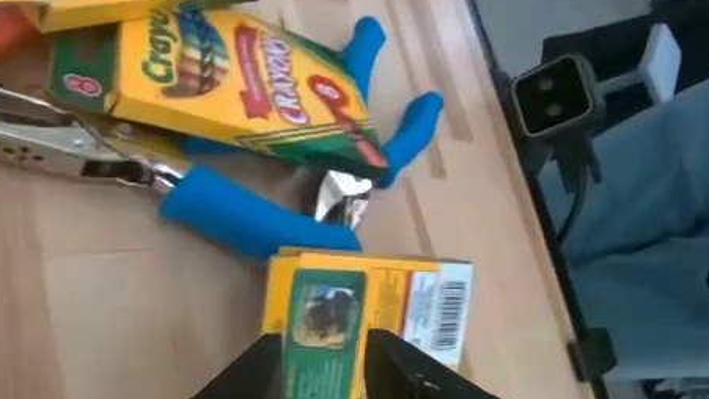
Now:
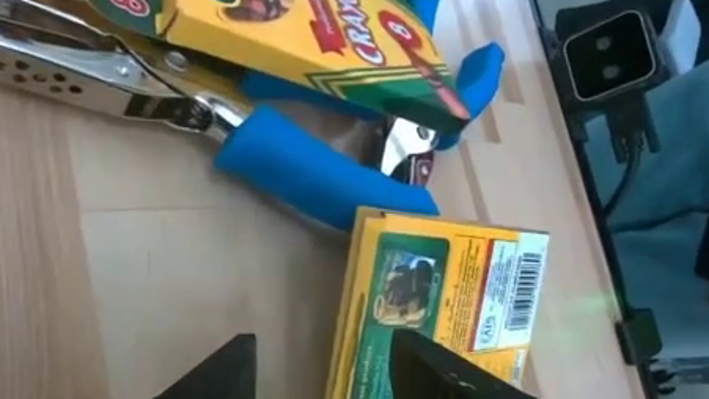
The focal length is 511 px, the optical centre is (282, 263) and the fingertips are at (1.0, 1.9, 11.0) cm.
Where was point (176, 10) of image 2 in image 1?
[119, 93]
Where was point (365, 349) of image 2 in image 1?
[289, 368]
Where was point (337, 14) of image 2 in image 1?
[267, 83]
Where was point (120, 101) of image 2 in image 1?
[76, 165]
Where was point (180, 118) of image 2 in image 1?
[128, 176]
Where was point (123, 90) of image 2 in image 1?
[78, 157]
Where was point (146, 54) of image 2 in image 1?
[99, 126]
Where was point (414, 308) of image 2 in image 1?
[333, 332]
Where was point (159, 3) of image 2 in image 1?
[109, 85]
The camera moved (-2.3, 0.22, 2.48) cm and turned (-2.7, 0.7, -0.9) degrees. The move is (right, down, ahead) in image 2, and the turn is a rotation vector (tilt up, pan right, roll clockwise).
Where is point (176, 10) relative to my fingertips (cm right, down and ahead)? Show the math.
In image 1: (119, 93)
Lens distortion: small
Corrected for the turn = (119, 93) rotated by (2.7, -0.7, 0.9) degrees = (112, 62)
Parallax in x = 112 - 176 = -64 px
Pixels from centre = 112 - 282 = -170 px
Depth = (focal length * move right - pixels from centre * move ahead) / parallax = (511 * (-2.3) - (-170) * 2.48) / (-64) = (-1175.3 - (-421.6)) / (-64) = -753.7 / (-64) = 11.8 cm
Right of the camera = (x - centre x) * depth / focal length = (176 - 282) * 11.8 / 511 = -2.4 cm
Down from the camera = (y - centre y) * depth / focal length = (10 - 263) * 11.8 / 511 = -5.8 cm
Offset = (right, down, depth) - fingertips = (-2.4, -5.8, 11.8) - (1.0, 1.9, 11.0) = (-3.4, -7.7, 0.8) cm
Between the fingers? no
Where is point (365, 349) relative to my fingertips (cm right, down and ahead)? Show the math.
In image 1: (289, 368)
Lens distortion: small
Corrected for the turn = (289, 368) rotated by (2.7, -0.7, 0.9) degrees = (281, 343)
Parallax in x = 281 - 365 = -84 px
Pixels from centre = 281 - 282 = -1 px
Depth = (focal length * move right - pixels from centre * move ahead) / parallax = (511 * (-2.3) - (-1) * 2.48) / (-84) = (-1175.3 - (-2.48)) / (-84) = -1172.82 / (-84) = 14.0 cm
Right of the camera = (x - centre x) * depth / focal length = (365 - 282) * 14.0 / 511 = 2.3 cm
Down from the camera = (y - centre y) * depth / focal length = (349 - 263) * 14.0 / 511 = 2.4 cm
Offset = (right, down, depth) - fingertips = (2.3, 2.4, 14.0) - (1.0, 1.9, 11.0) = (1.3, 0.5, 3.0) cm
Between the fingers? no
